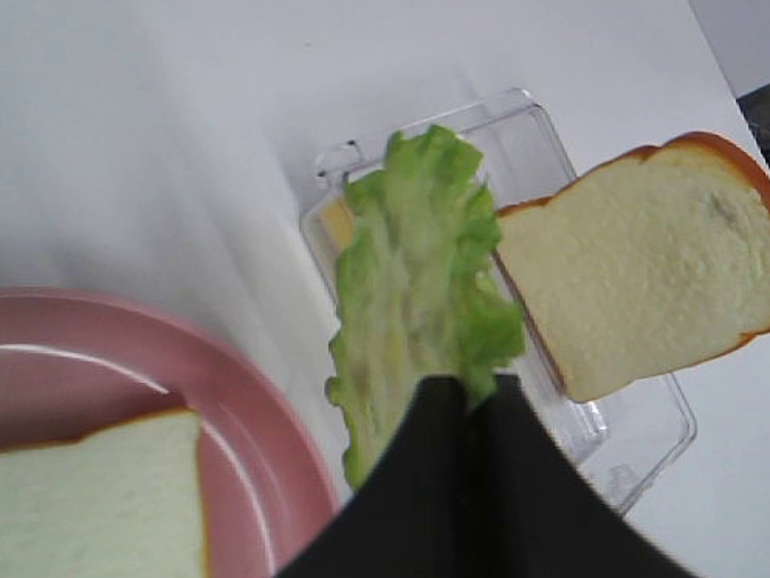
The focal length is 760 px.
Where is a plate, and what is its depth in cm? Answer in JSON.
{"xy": [65, 364], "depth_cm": 25.7}
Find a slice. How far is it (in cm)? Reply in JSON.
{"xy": [665, 259], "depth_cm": 34.7}
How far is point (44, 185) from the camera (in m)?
0.282
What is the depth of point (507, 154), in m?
0.432
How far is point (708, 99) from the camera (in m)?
0.595
